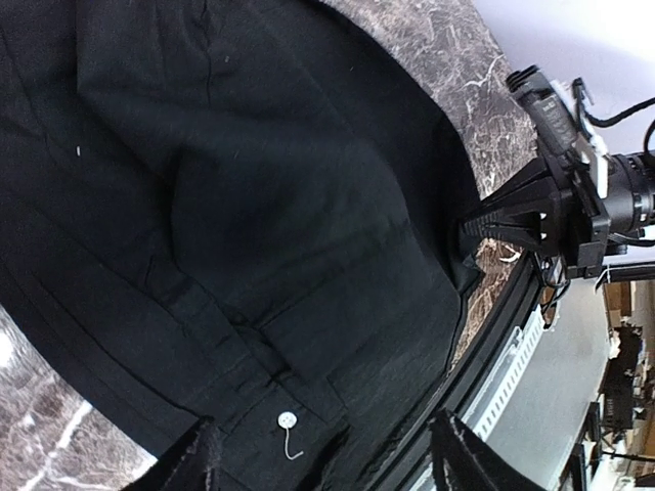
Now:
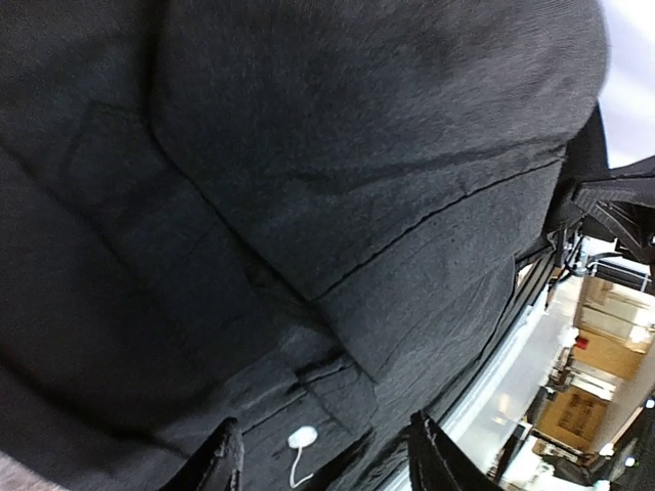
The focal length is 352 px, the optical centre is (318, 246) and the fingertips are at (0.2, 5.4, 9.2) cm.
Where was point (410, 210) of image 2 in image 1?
[308, 280]
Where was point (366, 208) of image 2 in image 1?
[280, 282]
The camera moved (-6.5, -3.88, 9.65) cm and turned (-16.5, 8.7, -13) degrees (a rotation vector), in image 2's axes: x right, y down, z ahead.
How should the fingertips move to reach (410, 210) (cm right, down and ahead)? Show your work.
In image 1: (308, 280)
Lens distortion: small
Without the rotation = (308, 280) rotated by (16.5, -8.7, 13) degrees = (257, 169)
Shift in x = 257 - 410 = -153 px
Pixels from centre = 257 - 318 = -61 px
Depth = (focal length · move right - pixels from centre · move ahead) / shift = (352 · (-6.5) - (-61) · 9.65) / (-153) = (-2288 - (-588.65)) / (-153) = -1699.35 / (-153) = 11.1 cm
Right of the camera = (x - centre x) · depth / focal length = (410 - 318) · 11.1 / 352 = 2.9 cm
Down from the camera = (y - centre y) · depth / focal length = (210 - 246) · 11.1 / 352 = -1.1 cm
From the fingertips = (right, down, depth) - fingertips = (2.9, -1.1, 11.1) - (0.2, 5.4, 9.2) = (2.7, -6.5, 1.9) cm
Between the fingers? no
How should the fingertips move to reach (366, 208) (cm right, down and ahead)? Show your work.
In image 1: (280, 282)
Lens distortion: small
Without the rotation = (280, 282) rotated by (16.5, -8.7, 13) degrees = (228, 164)
Shift in x = 228 - 366 = -138 px
Pixels from centre = 228 - 318 = -90 px
Depth = (focal length · move right - pixels from centre · move ahead) / shift = (352 · (-6.5) - (-90) · 9.65) / (-138) = (-2288 - (-868.5)) / (-138) = -1419.5 / (-138) = 10.3 cm
Right of the camera = (x - centre x) · depth / focal length = (366 - 318) · 10.3 / 352 = 1.4 cm
Down from the camera = (y - centre y) · depth / focal length = (208 - 246) · 10.3 / 352 = -1.1 cm
From the fingertips = (right, down, depth) - fingertips = (1.4, -1.1, 10.3) - (0.2, 5.4, 9.2) = (1.2, -6.5, 1.1) cm
Between the fingers? no
